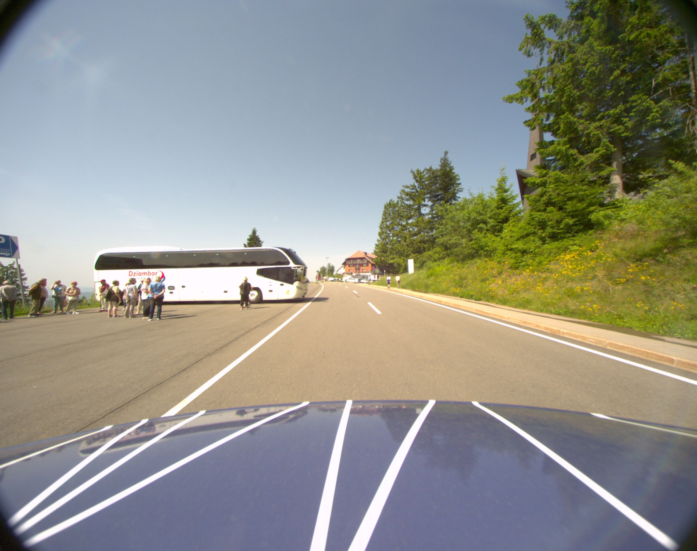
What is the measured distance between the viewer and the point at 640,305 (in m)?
7.11

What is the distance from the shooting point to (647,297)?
7.02m

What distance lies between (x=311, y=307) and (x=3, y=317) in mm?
12894

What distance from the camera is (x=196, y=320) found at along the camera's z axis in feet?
32.4

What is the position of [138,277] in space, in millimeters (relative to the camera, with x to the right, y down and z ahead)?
(-12715, -20, 14714)

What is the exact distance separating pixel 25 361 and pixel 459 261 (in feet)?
83.4

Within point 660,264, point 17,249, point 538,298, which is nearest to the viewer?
point 660,264

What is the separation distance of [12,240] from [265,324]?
654 inches

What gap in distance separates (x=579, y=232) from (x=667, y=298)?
691 centimetres

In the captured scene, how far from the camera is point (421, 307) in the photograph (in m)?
12.4

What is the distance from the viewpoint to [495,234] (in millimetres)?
19485

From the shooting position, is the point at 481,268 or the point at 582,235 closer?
the point at 582,235

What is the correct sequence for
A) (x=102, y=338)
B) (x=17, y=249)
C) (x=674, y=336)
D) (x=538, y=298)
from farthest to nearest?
(x=17, y=249), (x=538, y=298), (x=102, y=338), (x=674, y=336)

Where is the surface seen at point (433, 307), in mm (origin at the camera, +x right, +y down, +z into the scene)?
(4214, 1453, 12395)

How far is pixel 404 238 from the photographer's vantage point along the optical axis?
4707 centimetres

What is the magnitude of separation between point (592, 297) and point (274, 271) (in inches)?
559

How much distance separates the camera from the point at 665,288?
7271mm

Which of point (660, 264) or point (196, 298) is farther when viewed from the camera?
point (196, 298)

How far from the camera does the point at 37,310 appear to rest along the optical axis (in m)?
11.2

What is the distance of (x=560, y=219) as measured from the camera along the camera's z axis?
41.1 ft

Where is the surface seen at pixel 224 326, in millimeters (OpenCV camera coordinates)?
(-4358, 1688, 8544)

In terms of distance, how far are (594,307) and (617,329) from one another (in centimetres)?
139
